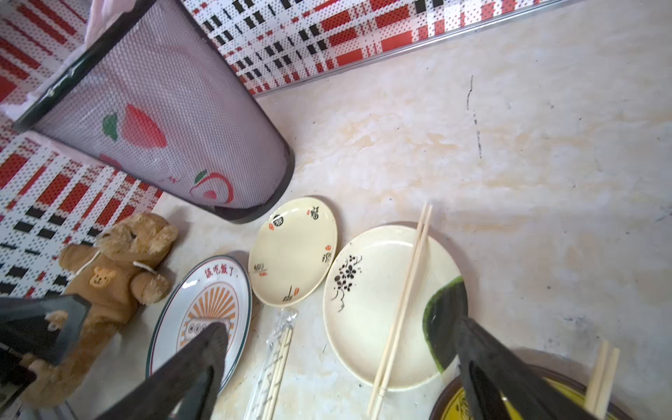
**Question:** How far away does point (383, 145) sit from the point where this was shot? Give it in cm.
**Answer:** About 37.8 centimetres.

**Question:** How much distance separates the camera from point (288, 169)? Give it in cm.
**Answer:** The camera is 43.3 centimetres from point (288, 169).

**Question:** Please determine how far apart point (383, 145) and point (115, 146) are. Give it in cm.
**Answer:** They're about 34.3 centimetres apart.

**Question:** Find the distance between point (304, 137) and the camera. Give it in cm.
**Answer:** 48.0 centimetres from the camera.

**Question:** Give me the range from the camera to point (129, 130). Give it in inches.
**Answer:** Approximately 10.0 inches.

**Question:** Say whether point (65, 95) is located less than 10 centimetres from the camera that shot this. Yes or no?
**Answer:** No

